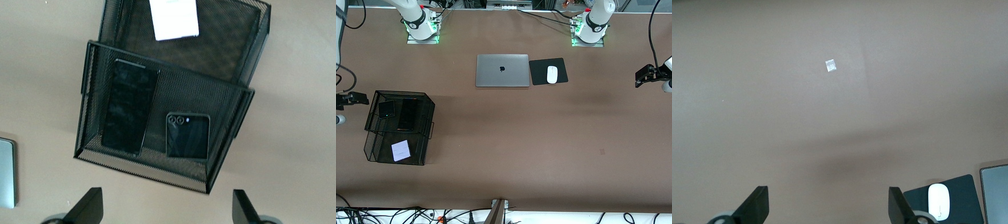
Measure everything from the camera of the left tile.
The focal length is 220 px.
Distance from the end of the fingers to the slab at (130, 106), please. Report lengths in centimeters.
Distance is 21.9 cm.

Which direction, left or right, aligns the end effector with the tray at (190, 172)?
Should be right.

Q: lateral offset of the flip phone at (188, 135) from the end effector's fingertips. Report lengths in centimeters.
From here, 1.9 cm to the right.

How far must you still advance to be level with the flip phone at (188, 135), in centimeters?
Looks like 20.1 cm.

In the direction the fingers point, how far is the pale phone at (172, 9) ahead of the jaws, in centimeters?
22.3 cm ahead.

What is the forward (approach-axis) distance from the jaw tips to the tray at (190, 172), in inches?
Roughly 9.8 in.

